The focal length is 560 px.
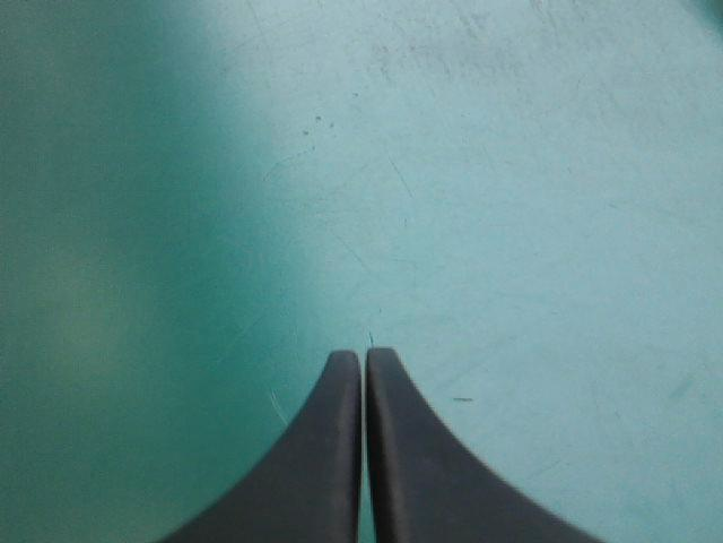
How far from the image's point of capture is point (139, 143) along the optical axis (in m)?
0.35

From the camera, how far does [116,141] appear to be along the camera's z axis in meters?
0.35

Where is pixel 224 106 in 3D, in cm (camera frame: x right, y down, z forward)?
(-8.5, -8.7, 35.6)

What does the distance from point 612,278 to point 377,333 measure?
0.396 ft

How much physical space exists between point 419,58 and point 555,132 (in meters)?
0.10

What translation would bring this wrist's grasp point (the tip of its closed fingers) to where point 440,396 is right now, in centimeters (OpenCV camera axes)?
(3.7, 4.0, 14.1)

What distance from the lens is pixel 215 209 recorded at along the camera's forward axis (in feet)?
1.05

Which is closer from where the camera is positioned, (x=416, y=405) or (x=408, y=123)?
(x=416, y=405)

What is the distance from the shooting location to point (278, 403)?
10.44 inches

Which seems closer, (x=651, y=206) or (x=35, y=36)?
(x=651, y=206)

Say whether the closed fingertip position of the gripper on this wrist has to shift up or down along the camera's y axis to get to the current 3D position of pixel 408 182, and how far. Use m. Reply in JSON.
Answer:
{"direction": "up", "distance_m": 0.066}

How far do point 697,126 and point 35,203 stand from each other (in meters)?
0.39

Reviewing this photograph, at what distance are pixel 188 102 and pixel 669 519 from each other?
0.34 metres

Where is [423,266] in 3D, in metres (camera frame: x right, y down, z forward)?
(0.034, 0.012, 0.293)

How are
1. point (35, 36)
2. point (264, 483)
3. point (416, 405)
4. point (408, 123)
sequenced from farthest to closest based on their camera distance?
1. point (35, 36)
2. point (408, 123)
3. point (416, 405)
4. point (264, 483)

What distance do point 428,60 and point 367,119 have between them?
0.199ft

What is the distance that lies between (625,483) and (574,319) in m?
0.07

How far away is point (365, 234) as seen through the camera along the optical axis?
305 mm

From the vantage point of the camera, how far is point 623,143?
320 mm

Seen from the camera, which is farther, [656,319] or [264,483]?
[656,319]

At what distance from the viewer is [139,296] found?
298 millimetres

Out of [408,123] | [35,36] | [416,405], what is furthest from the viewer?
[35,36]

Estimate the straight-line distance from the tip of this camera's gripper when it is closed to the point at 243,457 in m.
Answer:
0.16

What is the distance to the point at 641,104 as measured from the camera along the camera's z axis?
332mm

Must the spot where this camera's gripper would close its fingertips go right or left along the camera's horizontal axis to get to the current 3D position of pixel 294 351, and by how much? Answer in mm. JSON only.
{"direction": "left", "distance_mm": 33}

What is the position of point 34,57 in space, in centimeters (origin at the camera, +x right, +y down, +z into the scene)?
(-22.4, -12.9, 39.1)

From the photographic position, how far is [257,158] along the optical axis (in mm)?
335
